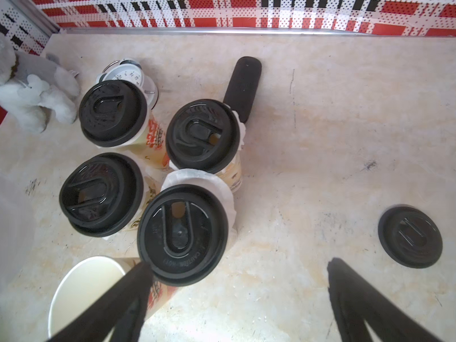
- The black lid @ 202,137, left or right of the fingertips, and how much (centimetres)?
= left 4.1
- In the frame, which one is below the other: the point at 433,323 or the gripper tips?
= the point at 433,323
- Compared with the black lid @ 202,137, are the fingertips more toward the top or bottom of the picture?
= bottom
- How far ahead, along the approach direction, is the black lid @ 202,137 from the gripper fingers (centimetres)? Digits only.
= 14.4
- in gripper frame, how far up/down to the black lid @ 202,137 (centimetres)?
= up 2.1
